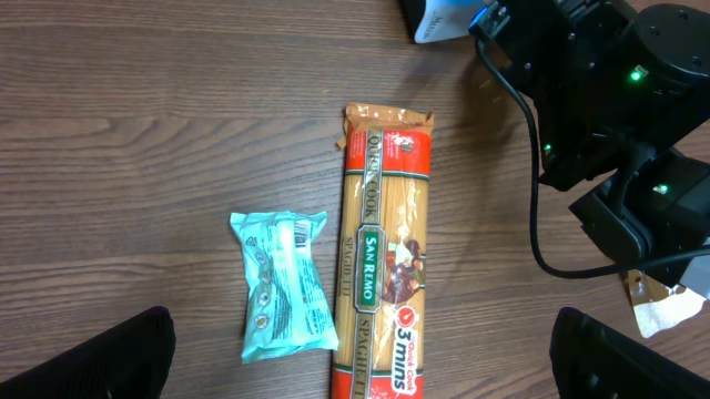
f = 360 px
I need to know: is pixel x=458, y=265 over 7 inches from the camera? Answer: yes
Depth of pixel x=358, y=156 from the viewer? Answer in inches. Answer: 13.8 inches
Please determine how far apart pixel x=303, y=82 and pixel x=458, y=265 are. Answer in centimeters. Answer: 25.3 centimeters
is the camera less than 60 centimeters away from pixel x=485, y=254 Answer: yes
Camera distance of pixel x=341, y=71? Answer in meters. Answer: 0.382 meters
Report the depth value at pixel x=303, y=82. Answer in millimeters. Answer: 370 millimeters
